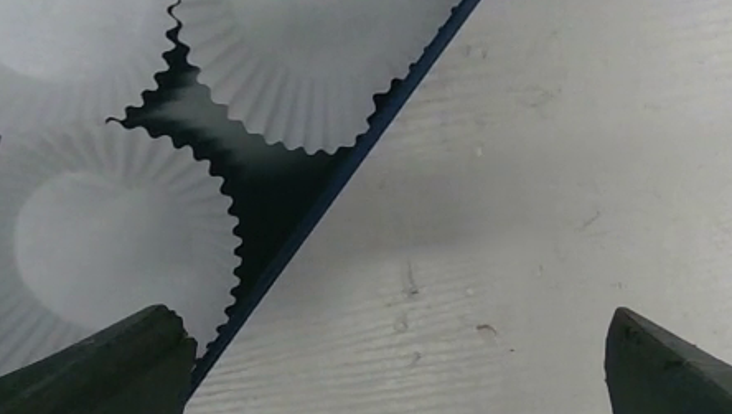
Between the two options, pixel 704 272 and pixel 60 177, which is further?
pixel 704 272

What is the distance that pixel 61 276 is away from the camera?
0.695ft

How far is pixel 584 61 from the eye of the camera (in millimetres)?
213

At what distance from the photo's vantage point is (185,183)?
209 mm

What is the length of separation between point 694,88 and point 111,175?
0.579 ft

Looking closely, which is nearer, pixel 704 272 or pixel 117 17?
pixel 117 17

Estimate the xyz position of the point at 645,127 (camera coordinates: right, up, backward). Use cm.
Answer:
(8.7, 2.5, -21.7)

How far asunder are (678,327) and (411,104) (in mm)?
116

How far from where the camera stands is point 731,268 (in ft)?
0.745

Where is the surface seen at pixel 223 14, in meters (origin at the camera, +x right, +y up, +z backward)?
(-0.039, 0.052, -0.200)

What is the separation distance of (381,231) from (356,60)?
5.1 cm

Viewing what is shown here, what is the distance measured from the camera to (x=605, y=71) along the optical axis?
0.702ft

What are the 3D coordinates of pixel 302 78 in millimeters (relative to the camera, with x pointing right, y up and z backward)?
(-18, 36, -205)

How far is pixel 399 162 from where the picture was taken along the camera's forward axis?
214 millimetres

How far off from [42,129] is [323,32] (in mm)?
82

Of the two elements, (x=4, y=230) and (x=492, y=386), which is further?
(x=492, y=386)

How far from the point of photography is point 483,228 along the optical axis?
0.719ft

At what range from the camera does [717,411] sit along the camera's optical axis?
3.46 inches

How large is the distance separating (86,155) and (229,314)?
0.197ft

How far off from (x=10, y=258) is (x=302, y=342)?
8.7 cm

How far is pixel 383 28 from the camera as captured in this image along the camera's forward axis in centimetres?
20.7
